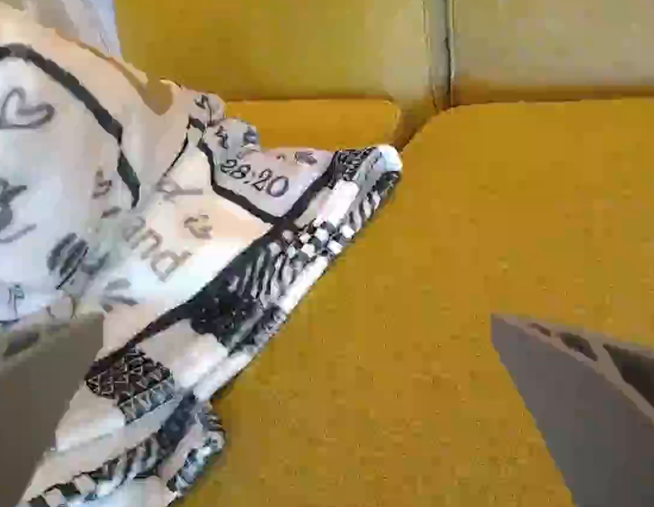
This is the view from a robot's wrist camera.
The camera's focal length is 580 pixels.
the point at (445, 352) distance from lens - 0.368 m
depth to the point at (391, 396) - 0.357 m
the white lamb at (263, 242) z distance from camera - no white lamb in view
